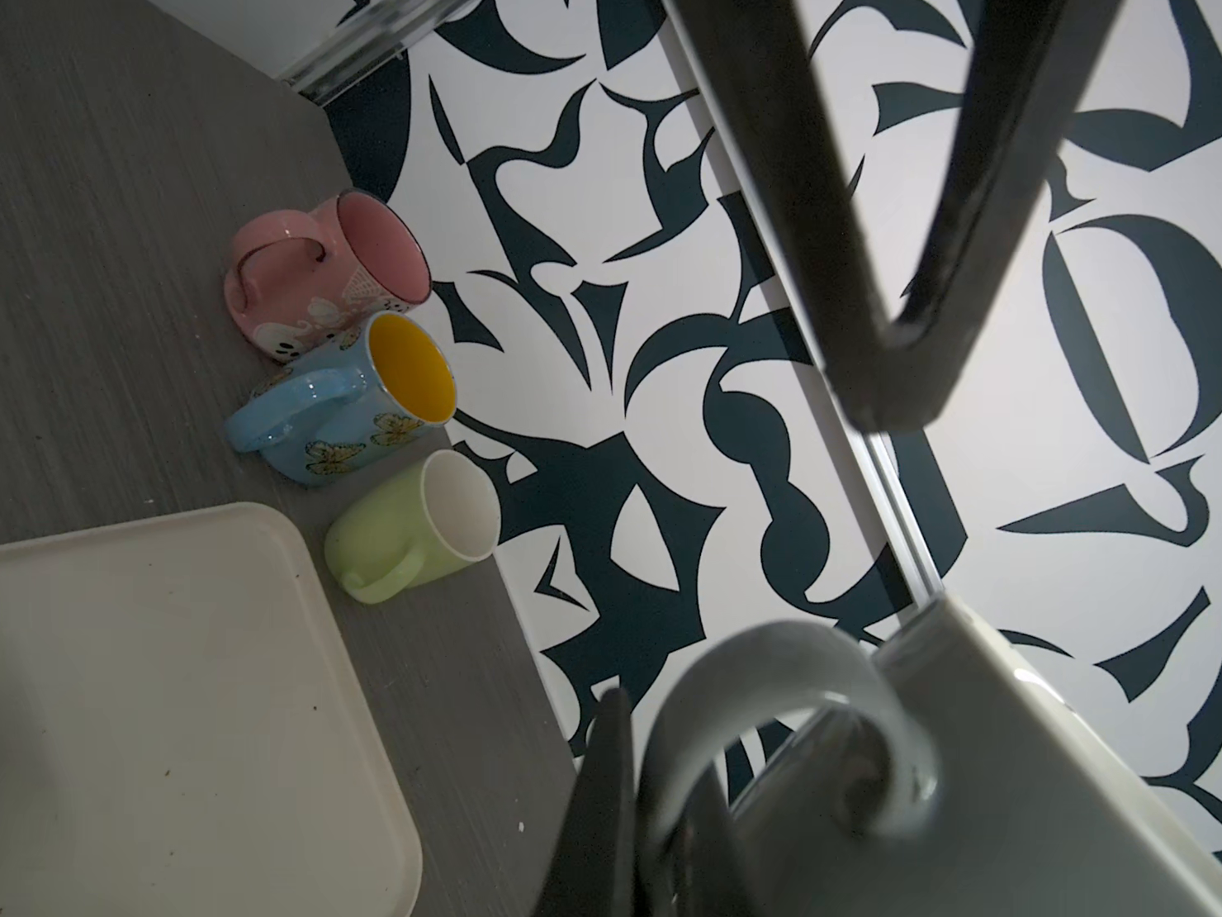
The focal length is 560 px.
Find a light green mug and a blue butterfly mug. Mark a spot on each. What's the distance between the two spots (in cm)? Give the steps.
Light green mug: pixel (419, 528), depth: about 37.7 cm
Blue butterfly mug: pixel (358, 397), depth: about 36.5 cm
Gap in the image plane: about 8.9 cm
Depth gap = 37.7 - 36.5 = 1.2 cm
Straight-line distance = sqrt(gap in the image plane^2 + depth gap^2) = sqrt(8.9^2 + 1.2^2) = 9.0 cm
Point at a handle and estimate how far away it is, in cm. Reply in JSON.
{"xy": [259, 425], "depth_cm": 33.3}
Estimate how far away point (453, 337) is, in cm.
64.3
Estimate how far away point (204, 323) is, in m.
0.392
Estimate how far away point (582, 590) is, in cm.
63.0
